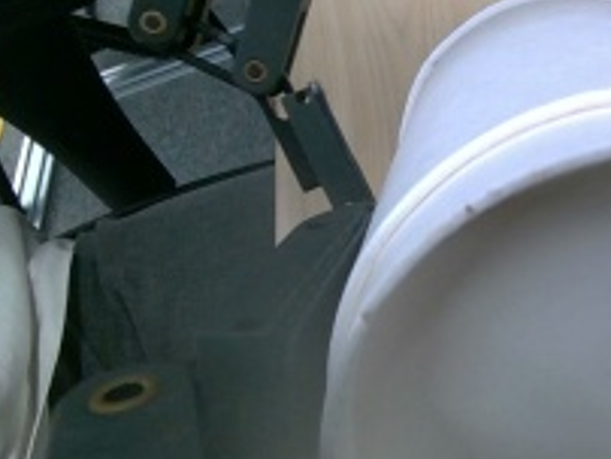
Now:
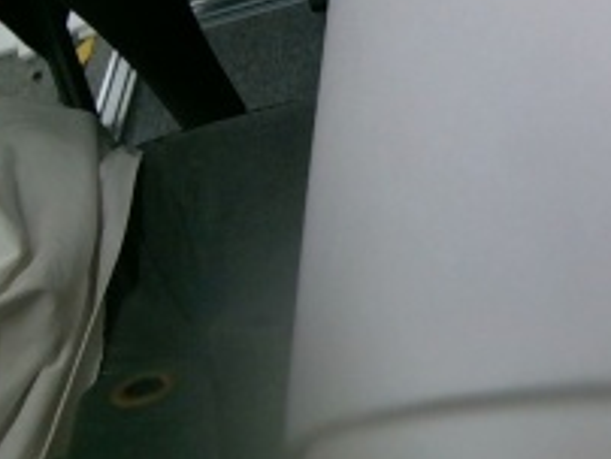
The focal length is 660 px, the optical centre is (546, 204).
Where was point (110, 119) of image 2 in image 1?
[30, 199]
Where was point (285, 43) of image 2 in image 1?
[210, 104]
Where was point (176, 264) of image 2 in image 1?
[120, 355]
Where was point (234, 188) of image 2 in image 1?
[173, 272]
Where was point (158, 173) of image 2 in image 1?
[93, 265]
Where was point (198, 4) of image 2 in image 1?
[111, 73]
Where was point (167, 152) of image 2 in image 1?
[101, 242]
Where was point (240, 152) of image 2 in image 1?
[175, 234]
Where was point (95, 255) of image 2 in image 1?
[33, 359]
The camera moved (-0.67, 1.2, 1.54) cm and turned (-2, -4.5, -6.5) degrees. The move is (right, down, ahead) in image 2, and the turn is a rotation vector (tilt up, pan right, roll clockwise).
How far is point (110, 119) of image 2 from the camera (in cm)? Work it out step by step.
Match in image 1: (30, 199)
Lens distortion: small
With the camera's turn undone = (30, 199) rotated by (2, 4.5, 6.5) degrees = (113, 124)
Parallax in y = 124 - 119 = 5 px, too small to triangulate
Estimated depth ≈ 128.5 cm
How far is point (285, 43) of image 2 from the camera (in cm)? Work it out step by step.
Match in image 1: (210, 104)
Lens distortion: small
With the camera's turn undone = (210, 104) rotated by (2, 4.5, 6.5) degrees = (285, 51)
Parallax in y = 51 - 43 = 8 px, too small to triangulate
Estimated depth ≈ 137.2 cm
